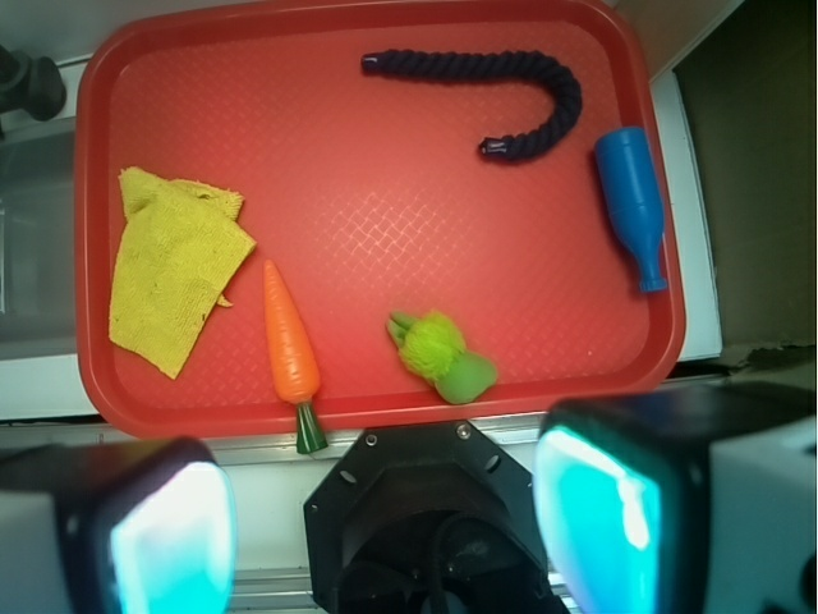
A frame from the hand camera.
Q1. Do you know how wide the yellow cloth is (millimetres)? No need to be exact.
A1. about 81mm

Q2. For this image, determine the depth of the carrot. Answer in millimetres. No need to be exact.
A2. about 266mm

Q3. Estimate the physical length of the yellow cloth from the picture. Answer in millimetres. No need to be exact.
A3. about 135mm

Q4. How far back from the lens is the red tray (millimetres)? No need to be exact.
A4. about 293mm

